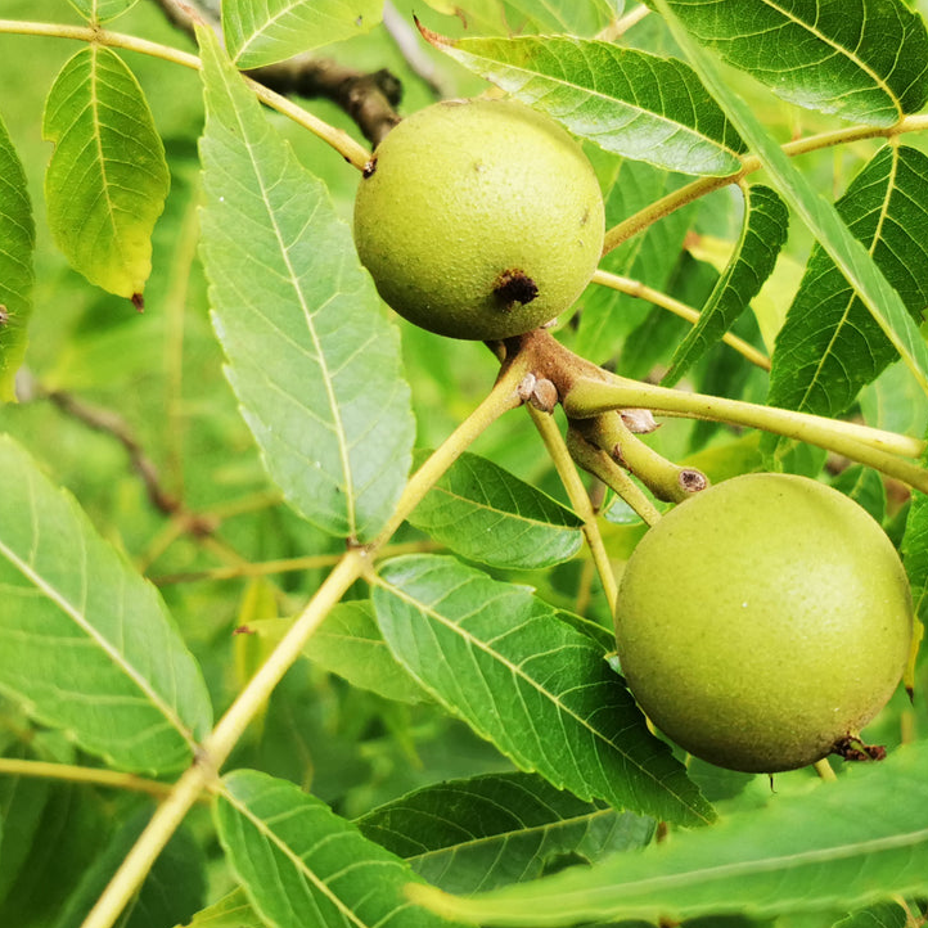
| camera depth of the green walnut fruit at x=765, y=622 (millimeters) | 217 |
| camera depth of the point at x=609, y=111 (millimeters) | 244 |
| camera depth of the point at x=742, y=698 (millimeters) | 218 |
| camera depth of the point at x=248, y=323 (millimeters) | 221 |
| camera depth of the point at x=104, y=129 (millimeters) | 291 |
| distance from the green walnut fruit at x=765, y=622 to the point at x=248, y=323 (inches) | 3.2 |
